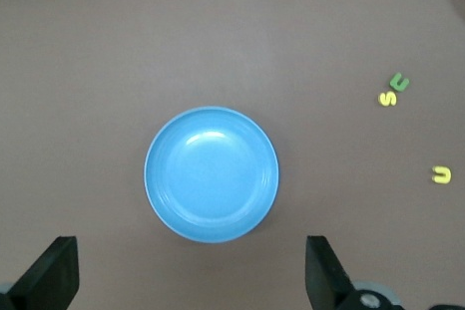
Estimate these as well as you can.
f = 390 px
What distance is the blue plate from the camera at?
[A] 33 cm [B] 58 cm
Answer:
[B] 58 cm
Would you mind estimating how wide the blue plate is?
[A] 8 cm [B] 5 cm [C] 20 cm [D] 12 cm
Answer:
[C] 20 cm
